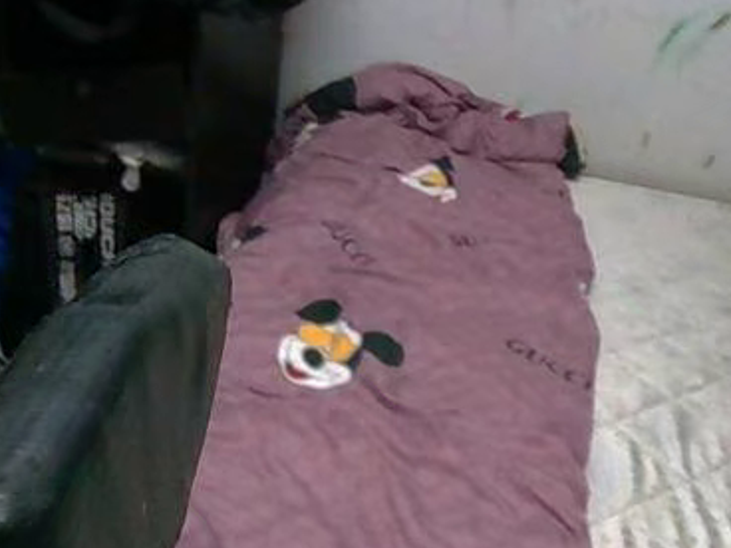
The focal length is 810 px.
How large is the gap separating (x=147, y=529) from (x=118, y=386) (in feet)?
0.059

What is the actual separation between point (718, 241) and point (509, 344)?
55.3 centimetres

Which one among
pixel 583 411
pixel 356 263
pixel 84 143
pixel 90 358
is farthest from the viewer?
pixel 84 143

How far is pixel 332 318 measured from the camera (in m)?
0.819

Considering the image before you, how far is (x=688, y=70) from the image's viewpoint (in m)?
1.297

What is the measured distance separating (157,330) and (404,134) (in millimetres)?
1206

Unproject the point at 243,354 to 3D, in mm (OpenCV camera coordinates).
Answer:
(-112, 74, 761)

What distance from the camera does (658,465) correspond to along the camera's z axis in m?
0.707

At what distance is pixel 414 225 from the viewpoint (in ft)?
3.338

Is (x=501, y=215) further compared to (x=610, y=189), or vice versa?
(x=610, y=189)

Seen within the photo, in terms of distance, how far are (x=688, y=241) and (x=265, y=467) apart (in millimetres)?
809

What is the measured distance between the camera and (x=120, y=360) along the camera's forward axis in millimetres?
70

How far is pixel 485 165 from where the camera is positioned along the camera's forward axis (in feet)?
4.019

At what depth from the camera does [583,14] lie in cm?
129.4

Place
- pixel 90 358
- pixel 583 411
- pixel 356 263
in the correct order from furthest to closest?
pixel 356 263 → pixel 583 411 → pixel 90 358

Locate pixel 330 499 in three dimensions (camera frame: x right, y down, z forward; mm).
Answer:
(-25, 164, 601)

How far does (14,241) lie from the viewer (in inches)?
49.49

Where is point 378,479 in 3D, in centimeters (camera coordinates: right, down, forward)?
(1.0, 15.6, 62.1)

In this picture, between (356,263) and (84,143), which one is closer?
(356,263)

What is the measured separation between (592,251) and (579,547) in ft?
1.951

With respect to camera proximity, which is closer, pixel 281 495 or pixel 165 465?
pixel 165 465

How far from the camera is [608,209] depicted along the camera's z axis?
1.249 metres

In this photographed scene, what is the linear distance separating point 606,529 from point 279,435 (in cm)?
26.9
